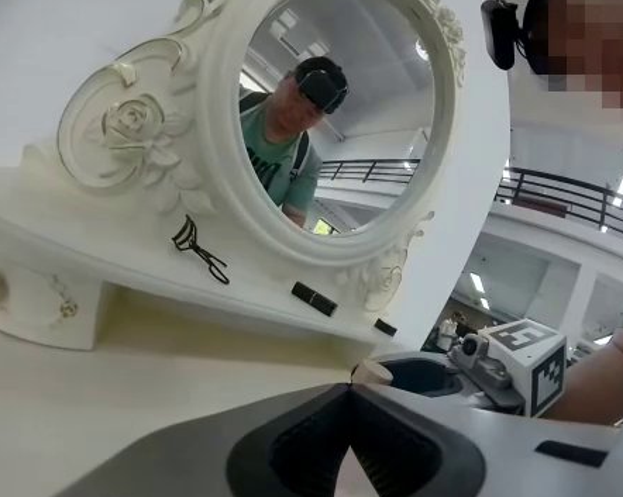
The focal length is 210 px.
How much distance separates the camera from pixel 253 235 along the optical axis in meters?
0.284

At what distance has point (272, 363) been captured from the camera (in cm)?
32.6

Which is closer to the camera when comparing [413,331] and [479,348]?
[479,348]

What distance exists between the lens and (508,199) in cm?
235.5

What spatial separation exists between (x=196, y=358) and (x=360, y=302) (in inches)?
12.58

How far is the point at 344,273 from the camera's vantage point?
39.0 cm

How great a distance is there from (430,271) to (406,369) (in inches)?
20.35

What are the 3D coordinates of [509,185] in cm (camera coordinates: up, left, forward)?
(110.9, -292.5, 238.6)

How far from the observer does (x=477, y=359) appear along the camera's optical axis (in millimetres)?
139

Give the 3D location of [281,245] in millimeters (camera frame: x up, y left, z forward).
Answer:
(4, 43, 308)

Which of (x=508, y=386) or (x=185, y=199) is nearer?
(x=508, y=386)

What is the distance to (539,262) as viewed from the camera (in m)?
1.955

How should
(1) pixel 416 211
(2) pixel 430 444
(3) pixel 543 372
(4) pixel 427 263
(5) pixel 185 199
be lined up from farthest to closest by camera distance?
1. (4) pixel 427 263
2. (1) pixel 416 211
3. (5) pixel 185 199
4. (3) pixel 543 372
5. (2) pixel 430 444

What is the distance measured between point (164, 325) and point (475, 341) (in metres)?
0.368

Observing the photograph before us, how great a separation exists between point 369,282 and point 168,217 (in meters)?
0.367

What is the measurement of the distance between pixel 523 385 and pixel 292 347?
36.6cm

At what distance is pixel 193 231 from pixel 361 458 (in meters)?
0.266

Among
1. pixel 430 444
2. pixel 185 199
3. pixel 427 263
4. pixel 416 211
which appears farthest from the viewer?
pixel 427 263

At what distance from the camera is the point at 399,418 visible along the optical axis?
0.185ft

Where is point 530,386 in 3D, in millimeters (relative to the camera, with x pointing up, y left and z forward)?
(-100, -160, 85)

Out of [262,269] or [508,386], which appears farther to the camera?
[262,269]

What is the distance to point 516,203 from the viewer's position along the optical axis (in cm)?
224.9

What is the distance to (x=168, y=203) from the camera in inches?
8.81
